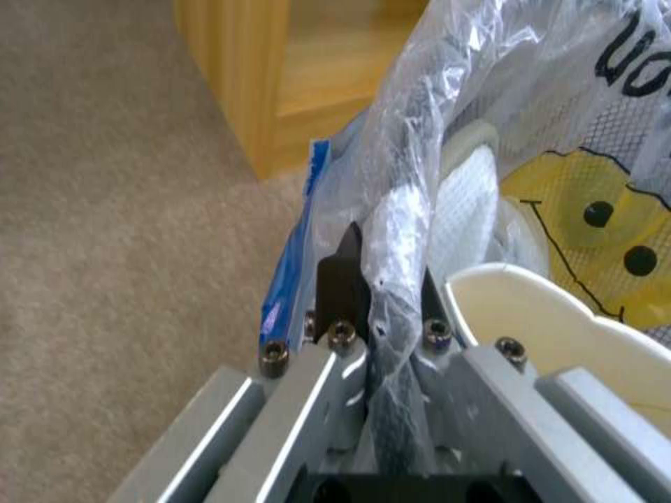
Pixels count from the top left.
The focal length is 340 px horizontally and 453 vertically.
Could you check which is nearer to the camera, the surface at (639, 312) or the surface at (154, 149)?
surface at (639, 312)
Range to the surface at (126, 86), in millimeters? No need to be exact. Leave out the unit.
579
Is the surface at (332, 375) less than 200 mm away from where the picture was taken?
Yep.
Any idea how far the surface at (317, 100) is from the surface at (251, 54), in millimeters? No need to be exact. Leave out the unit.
109
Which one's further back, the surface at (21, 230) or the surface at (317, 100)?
surface at (317, 100)
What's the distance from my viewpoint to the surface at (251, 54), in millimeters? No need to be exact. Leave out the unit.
485
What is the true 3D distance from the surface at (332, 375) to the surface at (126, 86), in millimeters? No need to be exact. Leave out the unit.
652
